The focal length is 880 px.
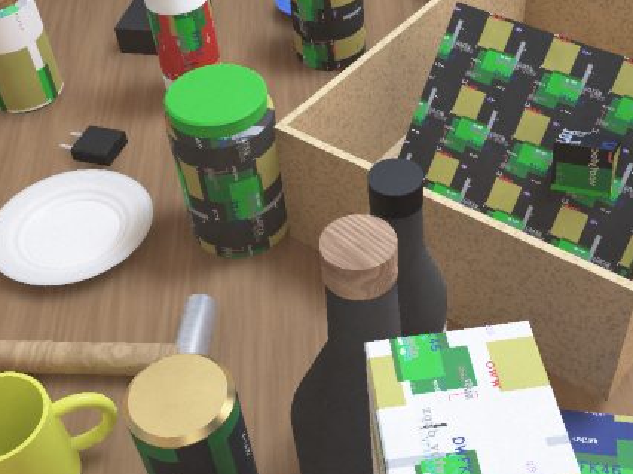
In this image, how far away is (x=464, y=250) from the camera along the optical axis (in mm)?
623

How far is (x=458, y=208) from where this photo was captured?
1.976ft

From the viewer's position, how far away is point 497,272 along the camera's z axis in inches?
24.18

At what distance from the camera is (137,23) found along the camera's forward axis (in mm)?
973

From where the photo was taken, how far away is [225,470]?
524 millimetres

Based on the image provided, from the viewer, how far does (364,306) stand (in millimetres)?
340

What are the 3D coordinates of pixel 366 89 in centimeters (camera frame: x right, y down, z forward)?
(4.3, -12.7, 75.6)

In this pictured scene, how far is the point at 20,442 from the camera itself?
637mm

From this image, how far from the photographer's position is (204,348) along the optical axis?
663 mm

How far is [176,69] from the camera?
86.5cm
